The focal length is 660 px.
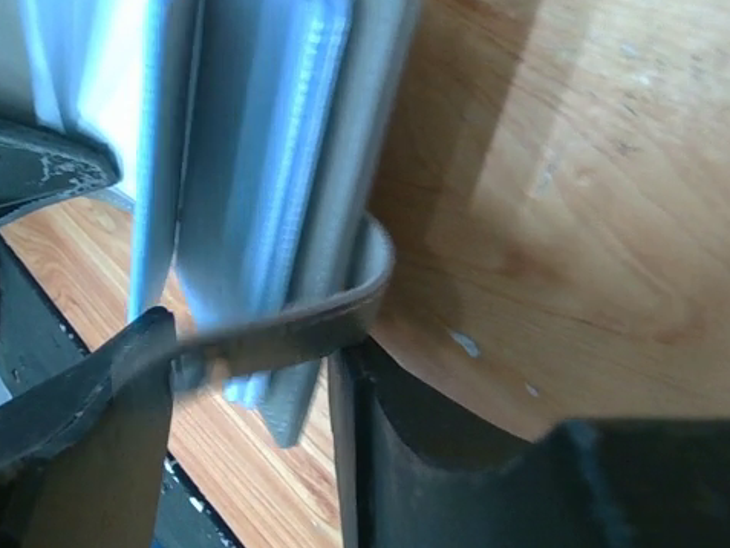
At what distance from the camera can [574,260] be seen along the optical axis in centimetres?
11.7

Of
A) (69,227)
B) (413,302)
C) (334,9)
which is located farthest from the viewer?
(69,227)

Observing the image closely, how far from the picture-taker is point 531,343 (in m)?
0.13

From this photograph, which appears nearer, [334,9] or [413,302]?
[334,9]

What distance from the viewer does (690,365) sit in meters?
0.11

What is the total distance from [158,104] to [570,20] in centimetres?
7.7

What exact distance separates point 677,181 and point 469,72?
0.04 m

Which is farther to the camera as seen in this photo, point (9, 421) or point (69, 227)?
point (69, 227)

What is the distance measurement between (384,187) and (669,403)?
6.5cm

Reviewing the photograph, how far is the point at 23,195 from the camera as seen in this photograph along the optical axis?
197 millimetres

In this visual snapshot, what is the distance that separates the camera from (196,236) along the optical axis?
0.15m

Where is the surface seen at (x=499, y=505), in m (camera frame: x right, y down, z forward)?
(0.009, 0.016, 0.048)

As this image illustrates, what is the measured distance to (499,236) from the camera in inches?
4.93

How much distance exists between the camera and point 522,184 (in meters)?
0.12

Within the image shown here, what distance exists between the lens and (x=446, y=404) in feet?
0.31

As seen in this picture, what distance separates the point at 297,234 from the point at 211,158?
3.1cm

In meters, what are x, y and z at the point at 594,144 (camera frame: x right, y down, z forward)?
(0.036, -0.021, 0.108)

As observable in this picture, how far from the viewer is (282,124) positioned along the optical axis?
11.5cm

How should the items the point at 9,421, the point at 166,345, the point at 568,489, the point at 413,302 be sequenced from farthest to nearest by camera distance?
1. the point at 413,302
2. the point at 166,345
3. the point at 9,421
4. the point at 568,489

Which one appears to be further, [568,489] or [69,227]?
[69,227]

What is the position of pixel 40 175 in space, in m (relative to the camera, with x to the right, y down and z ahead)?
(-0.100, -0.030, 0.190)

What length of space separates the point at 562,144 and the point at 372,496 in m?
0.06

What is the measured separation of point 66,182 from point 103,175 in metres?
0.01
